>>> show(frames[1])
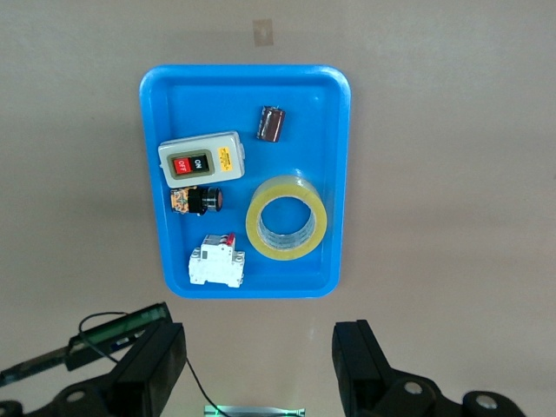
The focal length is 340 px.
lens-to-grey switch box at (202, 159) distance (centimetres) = 41.9
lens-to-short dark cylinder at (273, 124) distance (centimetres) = 43.5
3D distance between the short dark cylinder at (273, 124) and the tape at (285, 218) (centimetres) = 14.3
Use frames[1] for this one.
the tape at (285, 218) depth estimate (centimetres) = 50.7
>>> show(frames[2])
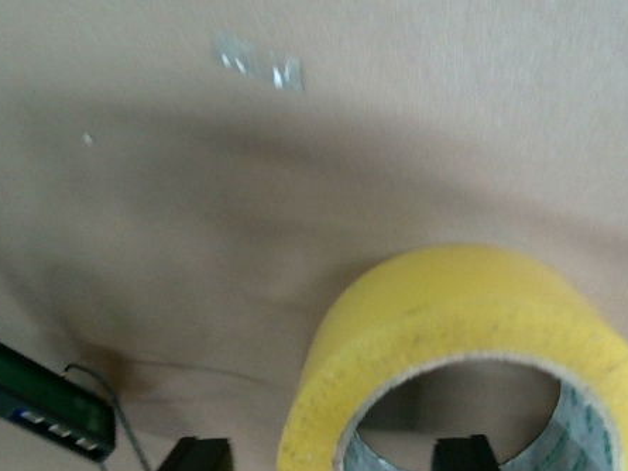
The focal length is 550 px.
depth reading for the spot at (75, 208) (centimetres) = 19.2
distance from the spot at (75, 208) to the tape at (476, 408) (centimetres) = 15.7
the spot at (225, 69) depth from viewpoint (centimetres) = 17.4
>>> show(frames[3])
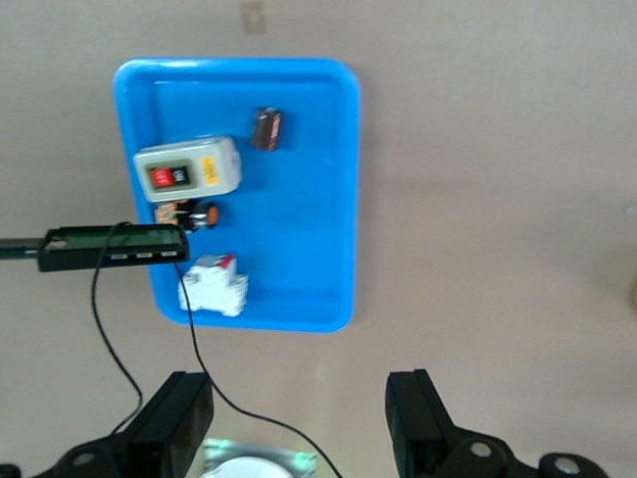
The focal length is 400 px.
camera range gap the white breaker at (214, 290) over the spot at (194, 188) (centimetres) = 7.0
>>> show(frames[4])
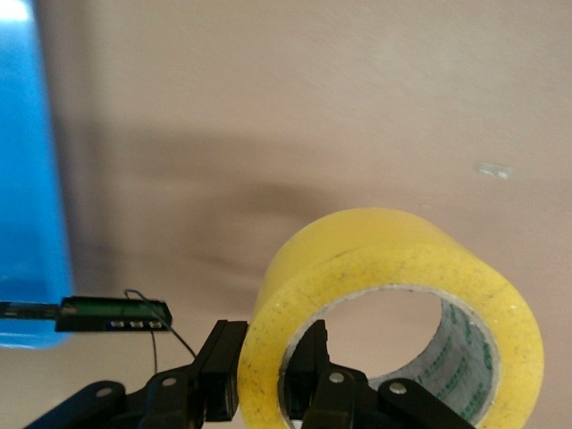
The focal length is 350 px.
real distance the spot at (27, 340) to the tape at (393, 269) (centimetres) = 31.9
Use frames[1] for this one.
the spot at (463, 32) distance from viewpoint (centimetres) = 42.0
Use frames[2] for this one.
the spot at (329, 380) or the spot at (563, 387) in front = spot at (329, 380)
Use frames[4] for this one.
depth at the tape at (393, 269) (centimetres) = 10.5
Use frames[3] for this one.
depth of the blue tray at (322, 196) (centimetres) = 47.8
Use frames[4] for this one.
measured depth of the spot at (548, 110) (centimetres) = 25.5
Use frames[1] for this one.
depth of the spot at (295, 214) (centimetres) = 50.5
